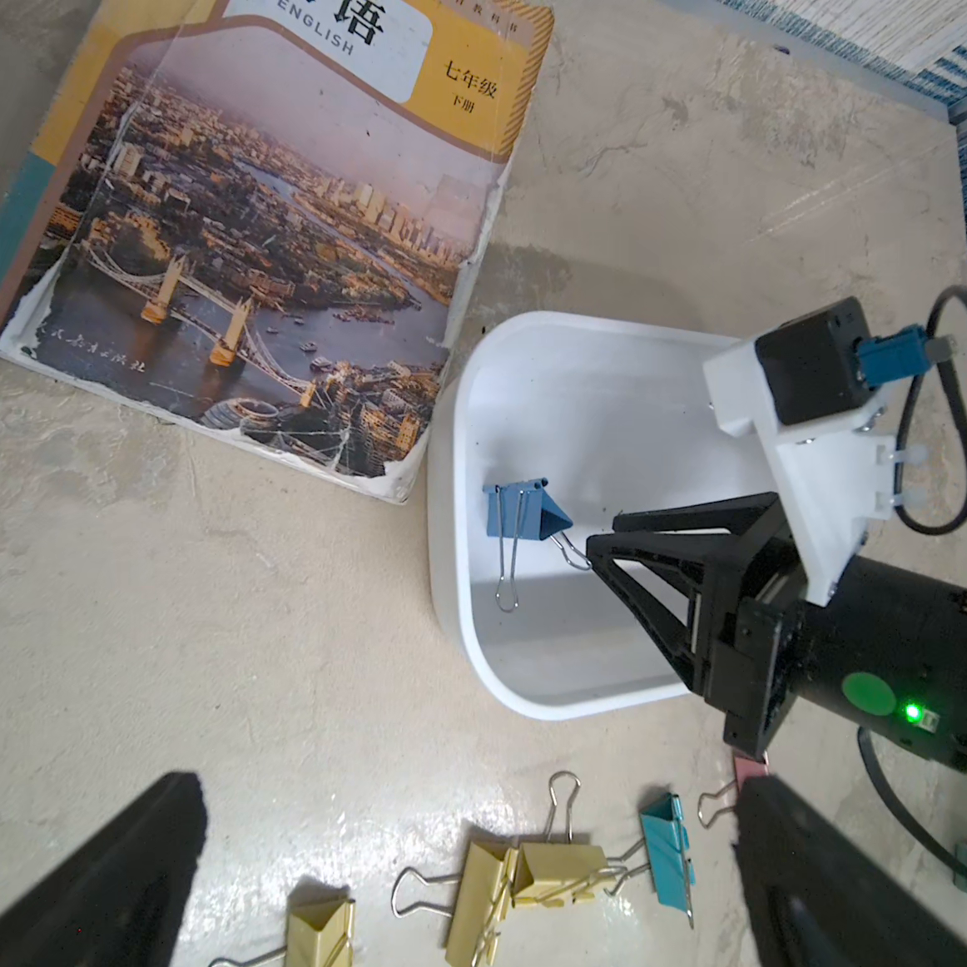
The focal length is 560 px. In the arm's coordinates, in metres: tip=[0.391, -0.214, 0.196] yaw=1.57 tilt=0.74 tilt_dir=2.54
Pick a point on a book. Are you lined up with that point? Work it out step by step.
Book: at (231, 251)
Going straight down, the gripper lands at: (295, 651)
Error right in the image: about -0.035 m
Error up in the image: about 0.157 m
Image right, in the arm's axes = (cos(yaw), sin(yaw)) = (cos(1.57), sin(1.57)) = (0.001, 1.000)
Image up, in the arm's axes = (-sin(yaw), cos(yaw)) = (-1.000, 0.001)
Move = error right * image right + error up * image up = -0.035 * (0.001, 1.000) + 0.157 * (-1.000, 0.001) = (-0.157, -0.035) m
Goal = tip + move = (0.391, -0.214) + (-0.157, -0.035) = (0.234, -0.249) m
Distance to move = sqrt((-0.157)^2 + (-0.035)^2) = 0.161 m
Lined up (within 0.02 m)? 0.161 >= 0.02, so no
